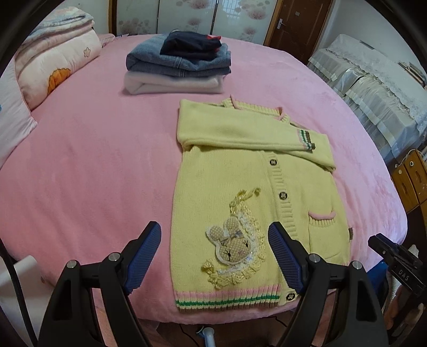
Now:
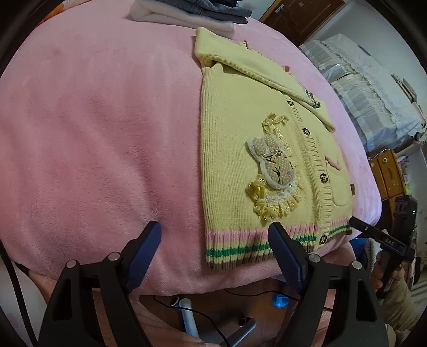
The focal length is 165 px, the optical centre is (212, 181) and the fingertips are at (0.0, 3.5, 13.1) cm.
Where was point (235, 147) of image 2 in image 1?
[196, 237]
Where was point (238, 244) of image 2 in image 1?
[196, 300]
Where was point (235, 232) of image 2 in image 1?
[193, 293]
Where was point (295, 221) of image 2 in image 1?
[252, 285]
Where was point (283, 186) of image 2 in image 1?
[236, 262]
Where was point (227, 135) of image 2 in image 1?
[191, 228]
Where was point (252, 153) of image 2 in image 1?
[210, 239]
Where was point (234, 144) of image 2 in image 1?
[196, 234]
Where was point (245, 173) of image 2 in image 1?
[203, 255]
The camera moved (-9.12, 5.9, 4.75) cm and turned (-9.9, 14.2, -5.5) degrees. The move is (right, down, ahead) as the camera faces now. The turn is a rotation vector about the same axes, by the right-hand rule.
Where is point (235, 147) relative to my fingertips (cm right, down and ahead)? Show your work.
Match in image 1: (196, 237)
Lens distortion: small
With the camera's turn undone = (196, 237) rotated by (9.9, -14.2, 5.5) degrees = (150, 205)
Disparity in x = 150 - 235 = -85 px
Pixels from centre = 150 - 212 = -62 px
Depth = (focal length × move right - pixels from centre × move ahead) / disparity = (165 × (-9.12) - (-62) × 4.75) / (-85) = (-1504.8 - (-294.5)) / (-85) = -1210.3 / (-85) = 14.2 cm
Right of the camera = (x - centre x) × depth / focal length = (235 - 212) × 14.2 / 165 = 2.0 cm
Down from the camera = (y - centre y) × depth / focal length = (147 - 181) × 14.2 / 165 = -2.9 cm
From the fingertips = (right, down, depth) - fingertips = (2.0, -2.9, 14.2) - (0.0, 3.5, 13.1) = (2.0, -6.4, 1.1) cm
Between the fingers? no
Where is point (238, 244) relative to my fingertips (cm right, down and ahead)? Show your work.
Match in image 1: (196, 300)
Lens distortion: too large to triangulate
Depth ≈ 11.8 cm
Right of the camera ≈ 1.9 cm
Down from the camera ≈ 4.8 cm
From the fingertips = (right, down, depth) - fingertips = (1.9, 4.8, 11.8) - (0.0, 3.5, 13.1) = (1.9, 1.3, -1.3) cm
Between the fingers? yes
